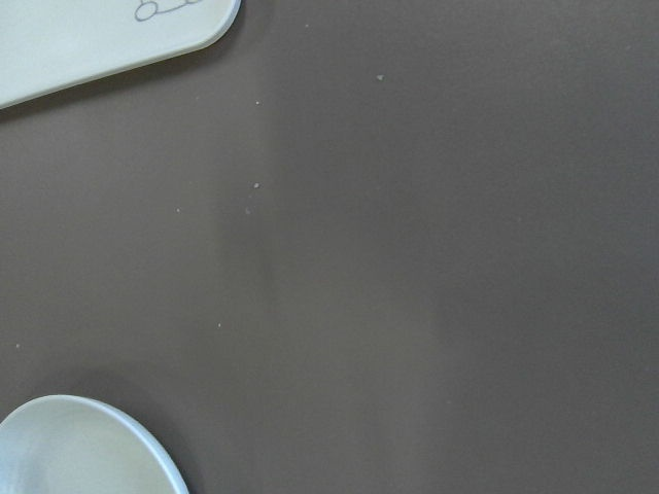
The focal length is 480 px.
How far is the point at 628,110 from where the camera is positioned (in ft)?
0.747

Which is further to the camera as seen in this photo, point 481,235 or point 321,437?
point 321,437

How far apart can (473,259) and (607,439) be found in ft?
0.348

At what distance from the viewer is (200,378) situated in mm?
307

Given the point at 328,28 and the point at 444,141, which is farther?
the point at 328,28

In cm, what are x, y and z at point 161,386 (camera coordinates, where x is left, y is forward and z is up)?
(11.3, 31.7, -9.4)

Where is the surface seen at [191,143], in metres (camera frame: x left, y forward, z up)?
(0.092, 0.312, 0.067)

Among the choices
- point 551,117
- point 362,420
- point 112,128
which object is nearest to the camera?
point 551,117

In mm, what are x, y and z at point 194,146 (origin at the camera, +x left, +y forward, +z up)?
(89, 311, 65)

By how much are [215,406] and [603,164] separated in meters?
0.260

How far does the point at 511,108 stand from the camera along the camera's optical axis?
0.246m

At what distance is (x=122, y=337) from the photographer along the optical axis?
32.9 cm

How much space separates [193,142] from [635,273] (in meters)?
0.263

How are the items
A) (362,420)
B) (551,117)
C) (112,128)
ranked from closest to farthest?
(551,117) < (362,420) < (112,128)

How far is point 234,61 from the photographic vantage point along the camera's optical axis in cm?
30.2

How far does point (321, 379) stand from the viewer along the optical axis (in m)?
0.279

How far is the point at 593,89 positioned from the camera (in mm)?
233

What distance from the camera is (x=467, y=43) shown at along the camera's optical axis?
254mm

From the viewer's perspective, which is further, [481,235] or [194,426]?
[194,426]

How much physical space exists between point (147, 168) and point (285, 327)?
0.478 ft

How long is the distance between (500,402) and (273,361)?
0.131m

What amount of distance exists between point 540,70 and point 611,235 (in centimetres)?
9.0

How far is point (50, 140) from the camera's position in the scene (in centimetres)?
35.4
